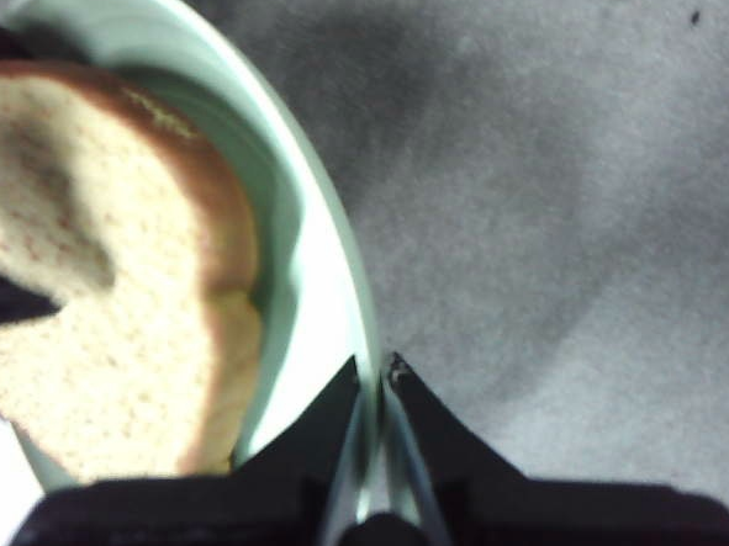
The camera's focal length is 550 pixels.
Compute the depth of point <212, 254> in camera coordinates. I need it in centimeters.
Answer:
14.2 centimeters.
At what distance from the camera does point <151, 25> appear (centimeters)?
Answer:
Around 14.2 centimeters.
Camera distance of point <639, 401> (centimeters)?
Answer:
19.2 centimeters from the camera.
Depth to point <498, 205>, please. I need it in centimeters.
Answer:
20.5 centimeters.
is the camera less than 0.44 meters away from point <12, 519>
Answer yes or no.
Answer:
yes
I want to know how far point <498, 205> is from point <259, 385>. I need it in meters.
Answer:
Somewhere around 0.107 meters.
